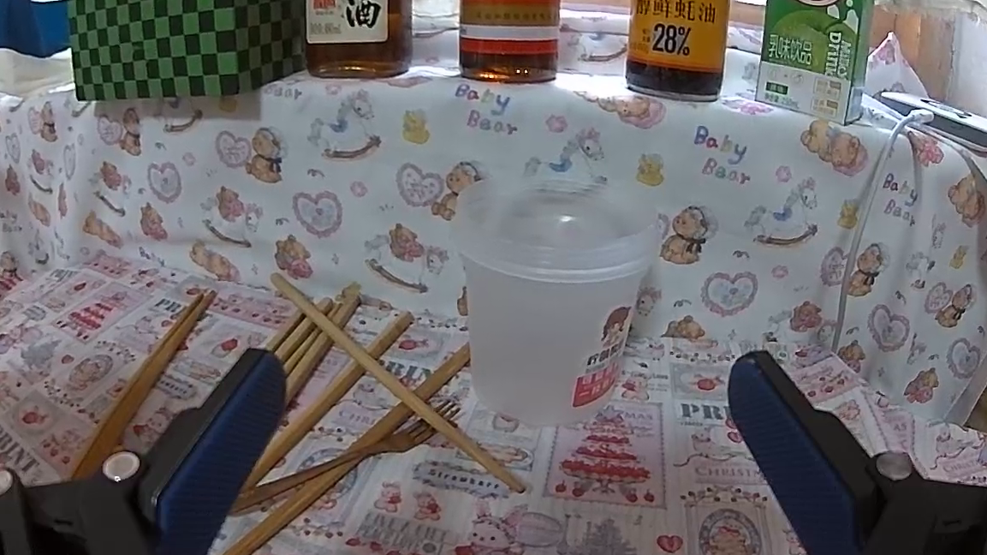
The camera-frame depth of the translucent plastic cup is 20.2cm.
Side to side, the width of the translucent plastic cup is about 7.4cm.
